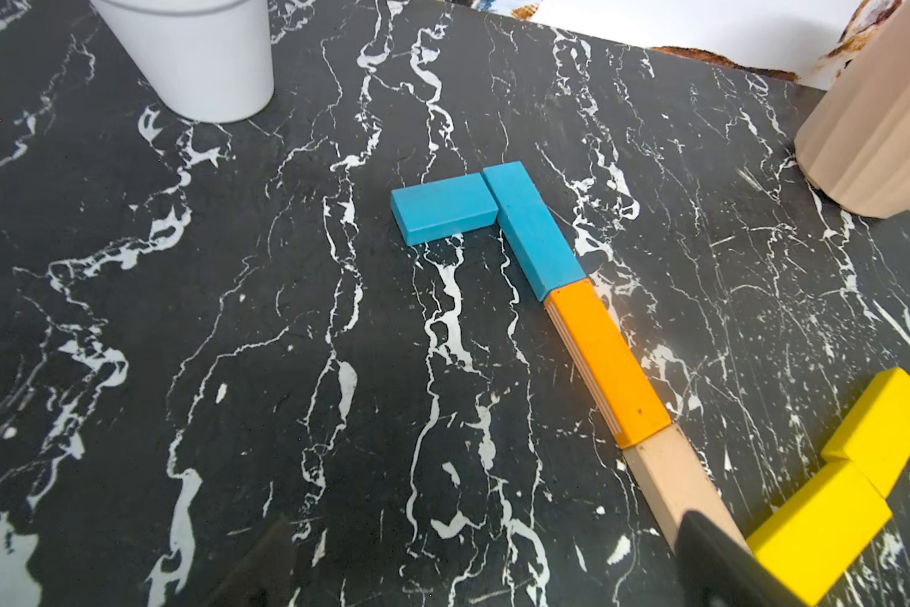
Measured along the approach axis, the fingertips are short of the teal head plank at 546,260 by 16.1 cm.
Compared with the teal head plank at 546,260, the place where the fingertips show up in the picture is lower.
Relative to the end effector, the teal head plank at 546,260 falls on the right.
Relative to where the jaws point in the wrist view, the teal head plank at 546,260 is 0.5 cm up.
